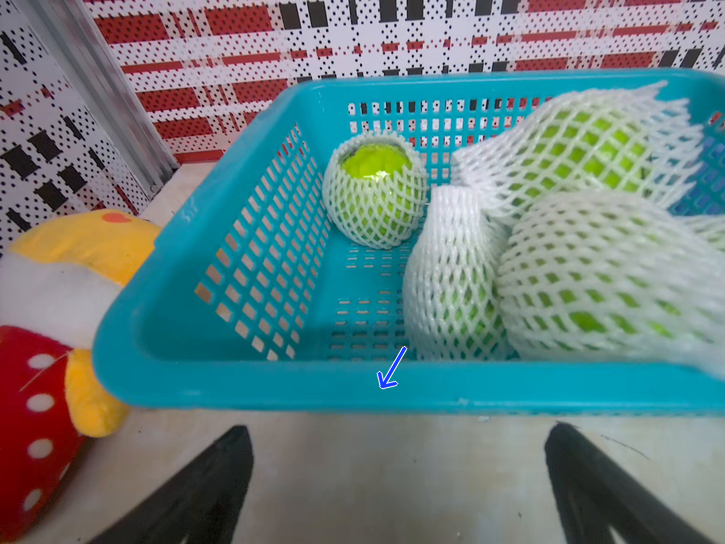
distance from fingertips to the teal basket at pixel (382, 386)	2.4 cm
